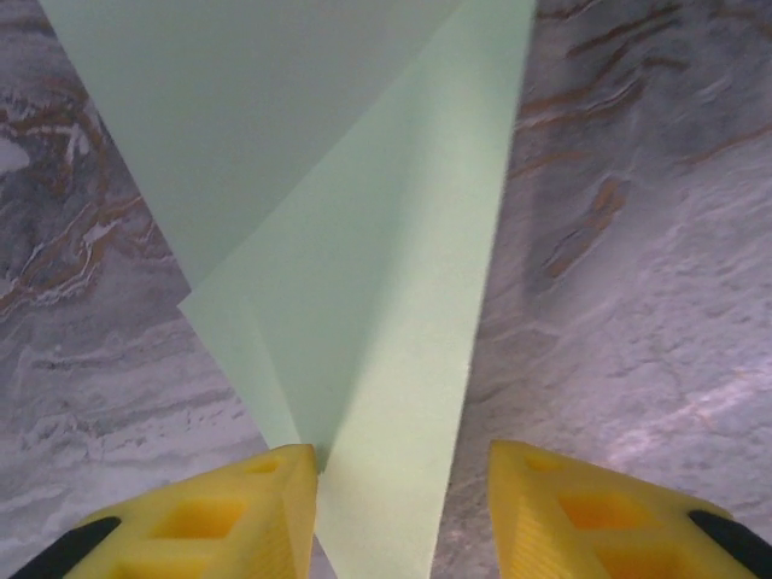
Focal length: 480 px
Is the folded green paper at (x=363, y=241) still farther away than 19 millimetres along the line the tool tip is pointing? Yes
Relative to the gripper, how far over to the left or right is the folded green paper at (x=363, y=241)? Left 8 millimetres
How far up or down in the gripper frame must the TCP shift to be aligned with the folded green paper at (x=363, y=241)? Up 36 millimetres
